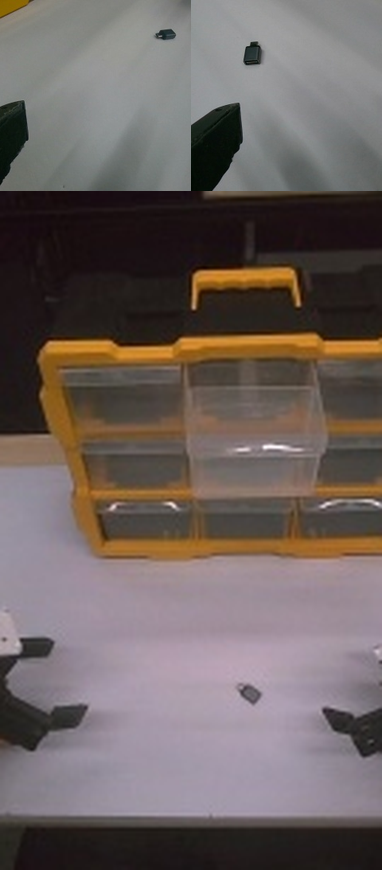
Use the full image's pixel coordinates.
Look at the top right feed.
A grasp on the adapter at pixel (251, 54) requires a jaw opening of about 1.5 cm.
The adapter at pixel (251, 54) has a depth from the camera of 16.2 cm.
